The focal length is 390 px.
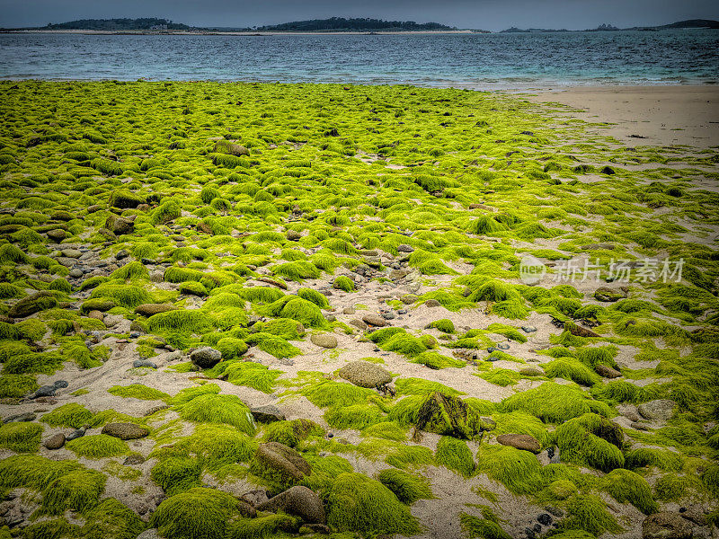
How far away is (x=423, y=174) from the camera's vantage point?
11.2 m

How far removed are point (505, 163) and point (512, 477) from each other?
11069mm

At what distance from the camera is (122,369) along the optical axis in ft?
14.5

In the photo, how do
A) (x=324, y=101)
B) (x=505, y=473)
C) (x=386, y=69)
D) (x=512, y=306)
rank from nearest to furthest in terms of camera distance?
(x=505, y=473) < (x=512, y=306) < (x=324, y=101) < (x=386, y=69)

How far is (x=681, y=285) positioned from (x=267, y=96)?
25571 mm

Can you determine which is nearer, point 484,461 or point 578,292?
point 484,461

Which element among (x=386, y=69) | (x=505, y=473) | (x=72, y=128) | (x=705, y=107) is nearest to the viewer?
(x=505, y=473)

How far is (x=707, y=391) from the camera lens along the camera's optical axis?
4.06 meters

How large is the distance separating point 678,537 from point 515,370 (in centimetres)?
207

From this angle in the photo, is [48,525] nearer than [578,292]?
Yes

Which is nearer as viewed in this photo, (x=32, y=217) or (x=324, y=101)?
(x=32, y=217)

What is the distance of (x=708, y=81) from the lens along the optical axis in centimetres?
2738

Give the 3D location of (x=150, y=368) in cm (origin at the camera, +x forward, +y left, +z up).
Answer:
(450, 242, -115)

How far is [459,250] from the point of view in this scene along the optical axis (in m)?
7.54

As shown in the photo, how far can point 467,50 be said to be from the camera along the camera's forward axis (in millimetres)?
75000

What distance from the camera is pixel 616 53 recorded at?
56250mm

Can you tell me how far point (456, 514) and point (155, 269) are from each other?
594 centimetres

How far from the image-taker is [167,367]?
4.58m

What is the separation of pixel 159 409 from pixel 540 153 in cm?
1374

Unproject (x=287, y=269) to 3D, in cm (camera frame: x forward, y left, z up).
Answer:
(674, 126, -1)

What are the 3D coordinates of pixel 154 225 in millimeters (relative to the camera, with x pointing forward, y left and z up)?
(8344, 4411, 956)

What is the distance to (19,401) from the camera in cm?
387

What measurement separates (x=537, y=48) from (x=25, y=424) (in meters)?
96.1
